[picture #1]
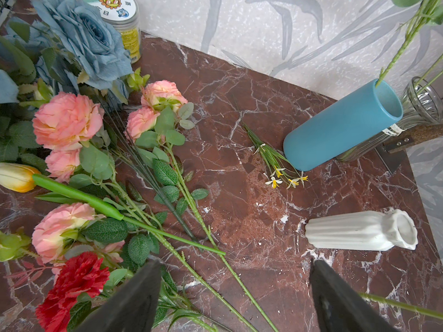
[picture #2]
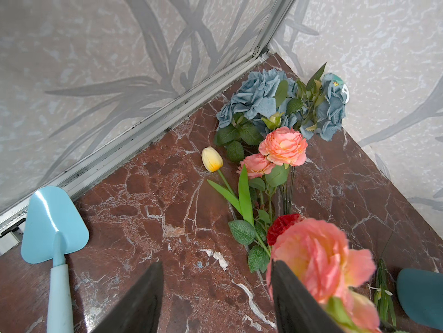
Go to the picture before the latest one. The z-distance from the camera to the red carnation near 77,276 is 199 mm.
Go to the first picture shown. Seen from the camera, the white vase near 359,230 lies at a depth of 285 mm.
